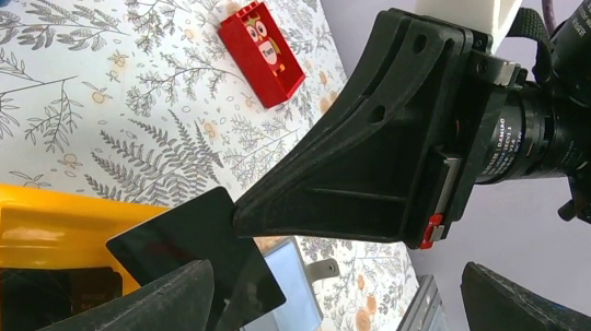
<question>Would nudging the camera leftward bring the thin black credit card at <181, 240> closer to the middle of the view?</question>
<answer>Yes</answer>
<question>With columns numbered from the right edge, is the column shift that would bring the thin black credit card at <181, 240> to the centre negative or positive?</question>
<answer>Negative</answer>
<question>Assuming they are the same real size, which would fill less of this camera's frame, the red block at <262, 55> or the thin black credit card at <181, 240>?</question>
<answer>The red block</answer>
<question>Suppose a cable pulls the red block at <262, 55> and the thin black credit card at <181, 240> toward the lens at the same speed. Does the thin black credit card at <181, 240> arrive first?</question>
<answer>Yes</answer>
<question>Treated as a south-up map, would the thin black credit card at <181, 240> lie to the north of the red block at <262, 55>?</question>
<answer>Yes</answer>
<question>If the photo were a map with north at the top, would the red block at <262, 55> be south of the thin black credit card at <181, 240>?</question>
<answer>No</answer>
